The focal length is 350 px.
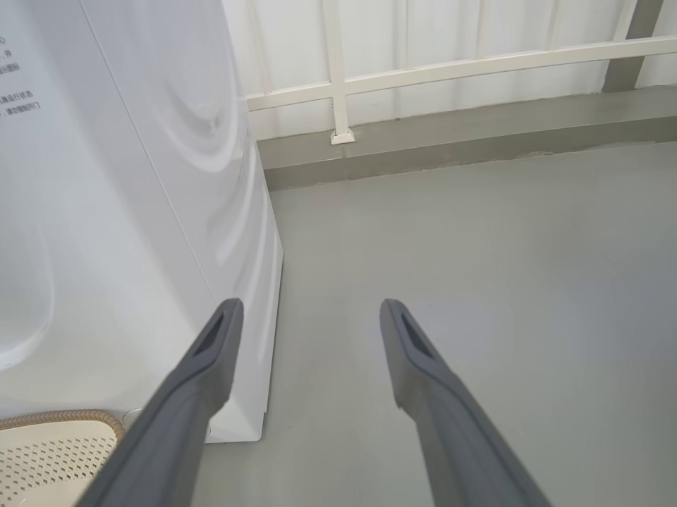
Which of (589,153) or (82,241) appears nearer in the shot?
(82,241)

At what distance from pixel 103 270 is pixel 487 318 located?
21.38 inches

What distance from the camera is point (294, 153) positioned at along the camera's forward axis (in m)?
0.978

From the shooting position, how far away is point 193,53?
33.4cm

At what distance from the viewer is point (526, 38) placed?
933 mm

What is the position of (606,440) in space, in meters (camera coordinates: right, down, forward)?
(0.313, 0.219, 0.427)

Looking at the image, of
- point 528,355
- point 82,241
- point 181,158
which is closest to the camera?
point 82,241

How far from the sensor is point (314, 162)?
36.83 inches

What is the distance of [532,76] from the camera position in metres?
1.062

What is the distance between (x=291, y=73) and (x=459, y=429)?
0.980 m

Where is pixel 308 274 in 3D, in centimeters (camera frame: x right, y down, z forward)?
(-6.2, 4.3, 70.6)

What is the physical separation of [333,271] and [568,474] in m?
0.455

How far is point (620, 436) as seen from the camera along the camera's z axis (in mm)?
428

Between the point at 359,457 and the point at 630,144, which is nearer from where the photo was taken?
the point at 359,457

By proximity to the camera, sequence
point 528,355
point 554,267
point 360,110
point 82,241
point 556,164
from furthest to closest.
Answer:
1. point 360,110
2. point 556,164
3. point 554,267
4. point 528,355
5. point 82,241

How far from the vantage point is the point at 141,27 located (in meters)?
0.237

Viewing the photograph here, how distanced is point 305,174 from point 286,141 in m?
0.163

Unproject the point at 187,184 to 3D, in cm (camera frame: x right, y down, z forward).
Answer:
(-13.5, -6.2, 29.7)

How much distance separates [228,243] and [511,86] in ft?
3.458

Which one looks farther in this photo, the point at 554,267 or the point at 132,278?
the point at 554,267

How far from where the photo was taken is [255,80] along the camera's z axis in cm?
88.6

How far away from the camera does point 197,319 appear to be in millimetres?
290

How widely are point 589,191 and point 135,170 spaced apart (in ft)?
3.024
